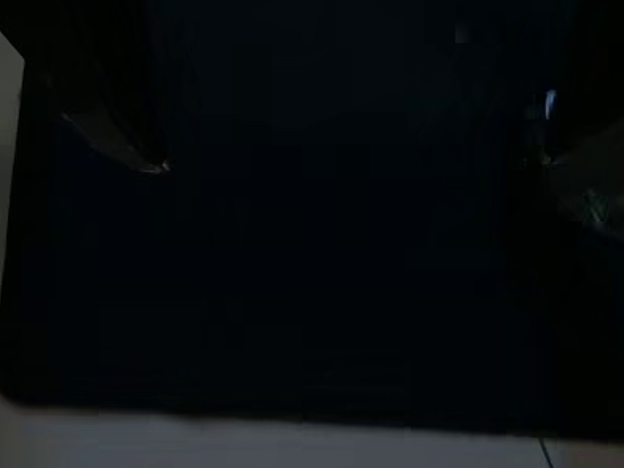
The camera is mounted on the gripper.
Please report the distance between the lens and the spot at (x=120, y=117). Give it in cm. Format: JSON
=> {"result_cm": 8.9}
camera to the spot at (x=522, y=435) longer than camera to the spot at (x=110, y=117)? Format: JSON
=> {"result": true}
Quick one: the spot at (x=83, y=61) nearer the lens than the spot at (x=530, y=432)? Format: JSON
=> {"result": true}
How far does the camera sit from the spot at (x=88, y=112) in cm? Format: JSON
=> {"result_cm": 8.6}
